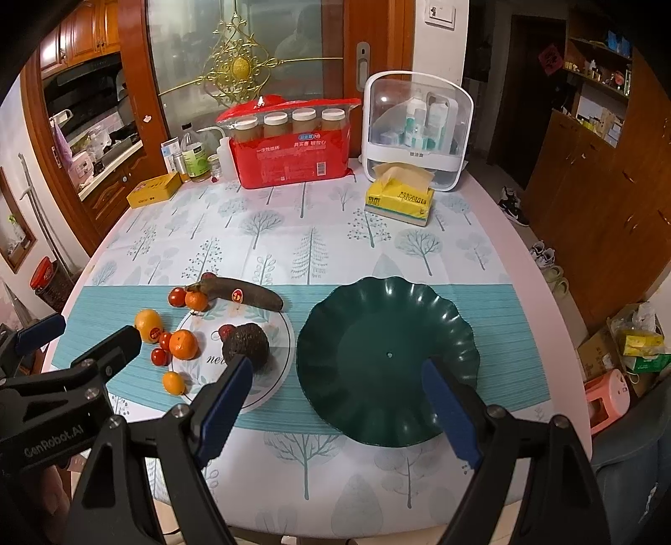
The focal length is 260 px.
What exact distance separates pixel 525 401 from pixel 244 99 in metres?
0.969

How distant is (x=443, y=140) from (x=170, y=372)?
0.710 meters

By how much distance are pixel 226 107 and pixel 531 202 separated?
2.256 m

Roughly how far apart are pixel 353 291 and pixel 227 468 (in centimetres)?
30.0

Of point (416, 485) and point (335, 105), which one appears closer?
point (416, 485)

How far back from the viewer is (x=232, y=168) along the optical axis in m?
0.638

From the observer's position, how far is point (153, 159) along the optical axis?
2.193 feet

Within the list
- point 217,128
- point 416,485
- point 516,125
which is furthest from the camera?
point 516,125

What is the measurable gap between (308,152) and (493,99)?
310.5 cm

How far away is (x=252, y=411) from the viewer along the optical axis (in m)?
0.286

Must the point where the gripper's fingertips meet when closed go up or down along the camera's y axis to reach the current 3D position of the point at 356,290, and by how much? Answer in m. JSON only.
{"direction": "up", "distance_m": 0.033}

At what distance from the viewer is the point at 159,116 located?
1.798 feet

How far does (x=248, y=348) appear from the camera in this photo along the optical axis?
0.952 ft

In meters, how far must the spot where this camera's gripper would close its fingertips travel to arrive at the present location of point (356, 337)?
0.220

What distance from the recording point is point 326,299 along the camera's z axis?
362 mm

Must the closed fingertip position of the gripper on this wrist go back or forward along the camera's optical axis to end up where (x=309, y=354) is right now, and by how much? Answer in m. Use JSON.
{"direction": "forward", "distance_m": 0.186}

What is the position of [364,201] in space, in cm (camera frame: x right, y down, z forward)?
(6.4, -20.0, 56.1)

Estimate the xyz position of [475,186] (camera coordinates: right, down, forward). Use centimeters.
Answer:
(40.8, -30.0, 63.2)

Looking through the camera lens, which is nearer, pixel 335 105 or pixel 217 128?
pixel 335 105

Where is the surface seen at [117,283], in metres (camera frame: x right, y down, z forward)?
(-0.494, -0.011, 0.420)

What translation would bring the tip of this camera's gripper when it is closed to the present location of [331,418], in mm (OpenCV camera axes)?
(-7, 109, 132)

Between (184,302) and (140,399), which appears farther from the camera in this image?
(184,302)

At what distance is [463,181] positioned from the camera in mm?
646

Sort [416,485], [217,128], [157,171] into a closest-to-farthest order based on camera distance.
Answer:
[416,485] → [217,128] → [157,171]

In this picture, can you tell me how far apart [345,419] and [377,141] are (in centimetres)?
56.1

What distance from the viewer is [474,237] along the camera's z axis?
48.5 centimetres

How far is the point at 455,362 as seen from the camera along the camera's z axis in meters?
0.307
